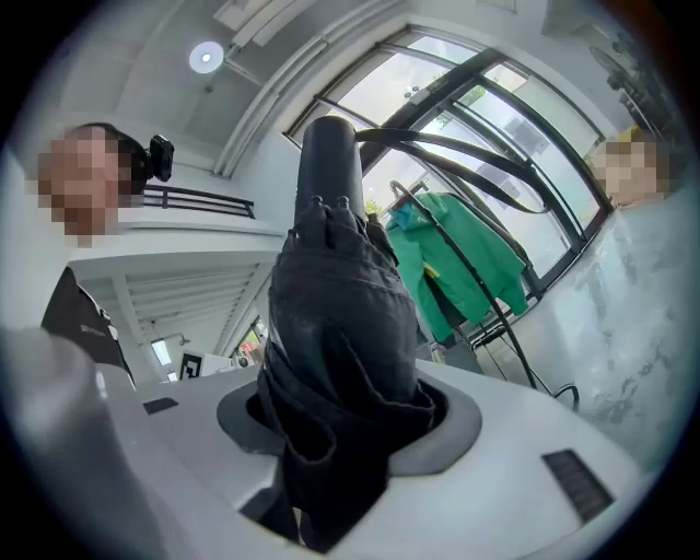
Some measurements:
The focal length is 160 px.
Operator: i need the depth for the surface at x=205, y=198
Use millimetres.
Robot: 1747 mm
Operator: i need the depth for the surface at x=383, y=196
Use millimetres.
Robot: 1955 mm
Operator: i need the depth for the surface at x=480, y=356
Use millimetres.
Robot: 1152 mm
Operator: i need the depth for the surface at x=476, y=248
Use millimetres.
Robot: 650 mm
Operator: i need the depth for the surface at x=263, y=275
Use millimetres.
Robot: 2429 mm
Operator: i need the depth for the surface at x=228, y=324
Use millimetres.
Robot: 3206 mm
